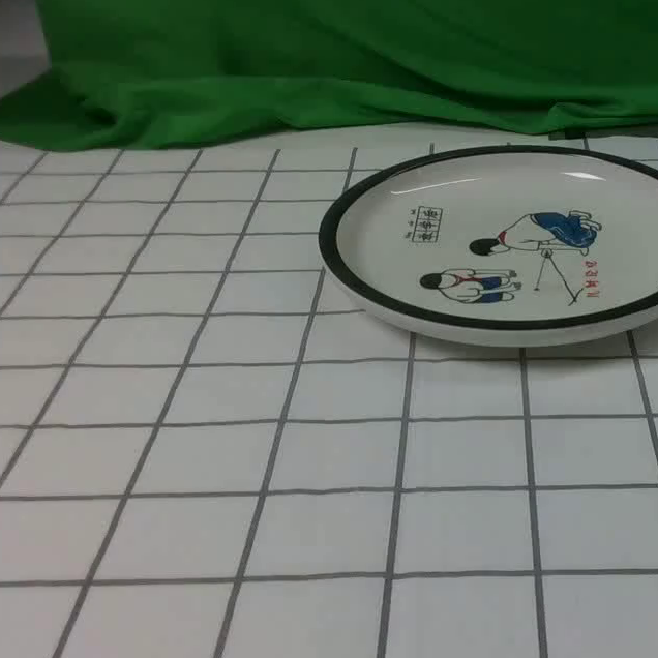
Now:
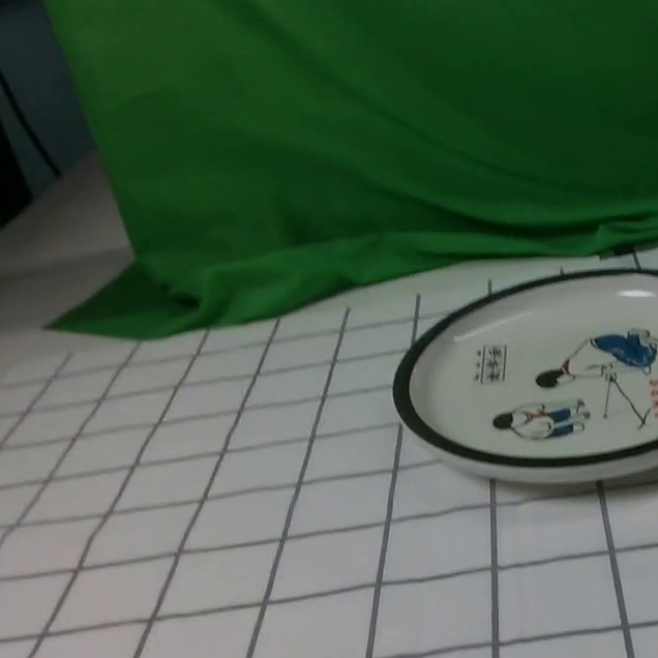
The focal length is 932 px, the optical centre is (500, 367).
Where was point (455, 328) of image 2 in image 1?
[392, 183]
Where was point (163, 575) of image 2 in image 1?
[50, 385]
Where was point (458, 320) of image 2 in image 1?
[396, 175]
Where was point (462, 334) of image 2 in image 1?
[399, 190]
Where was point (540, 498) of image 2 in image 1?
[460, 359]
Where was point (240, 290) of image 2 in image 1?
[163, 113]
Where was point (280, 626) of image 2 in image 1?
[173, 448]
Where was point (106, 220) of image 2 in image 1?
[21, 25]
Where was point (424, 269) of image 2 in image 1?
[364, 123]
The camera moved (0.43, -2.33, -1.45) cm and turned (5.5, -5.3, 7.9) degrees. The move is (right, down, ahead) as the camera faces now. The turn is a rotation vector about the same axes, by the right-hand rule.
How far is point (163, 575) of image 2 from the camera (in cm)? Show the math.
In image 1: (50, 385)
Lens distortion: small
With the camera's turn undone = (50, 385) rotated by (-5.5, 5.3, -7.9) degrees = (161, 527)
Shift in y = 527 - 575 = -48 px
Pixels from centre = 527 - 367 = 160 px
Depth = (focal length * move down - pixels from centre * move ahead) / shift = (932 * (-2.33) - 160 * (-1.45)) / (-48) = (-2171.56 - (-232)) / (-48) = -1939.56 / (-48) = 40.4 cm
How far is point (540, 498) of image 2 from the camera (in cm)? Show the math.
In image 1: (460, 359)
Lens distortion: small
With the camera's turn undone = (460, 359) rotated by (-5.5, 5.3, -7.9) degrees = (552, 448)
Shift in y = 448 - 498 = -50 px
Pixels from centre = 448 - 367 = 81 px
Depth = (focal length * move down - pixels from centre * move ahead) / shift = (932 * (-2.33) - 81 * (-1.45)) / (-50) = (-2171.56 - (-117.45)) / (-50) = -2054.11 / (-50) = 41.1 cm
